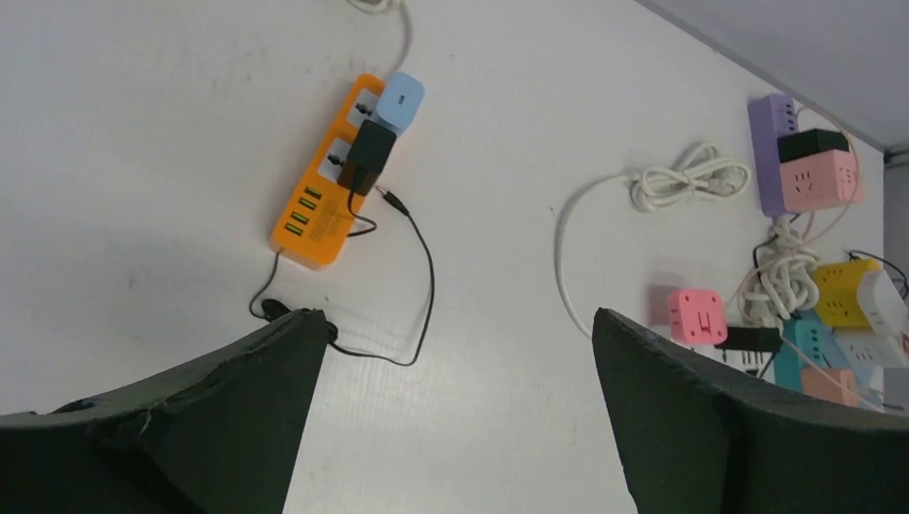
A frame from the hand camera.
### Annotating this image, I draw a line starting at the gripper and ending at the black adapter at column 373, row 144. Does it head right or left?
Left.

### Which of the orange socket strip or the black adapter leaves more empty space between itself and the top of the image?
The orange socket strip.

### Suppose the black adapter was the goal and the gripper had been traveling to the right as the camera sees it. Has it stopped short or overshot?
Overshot.

### Someone facing the camera is told to glance toward the orange socket strip. With 12 o'clock straight ahead, should they glance nearer 3 o'clock or 9 o'clock?
3 o'clock.

### Ignoring the half of the frame that the orange socket strip is in, which half remains to look at, left or right?
Right.

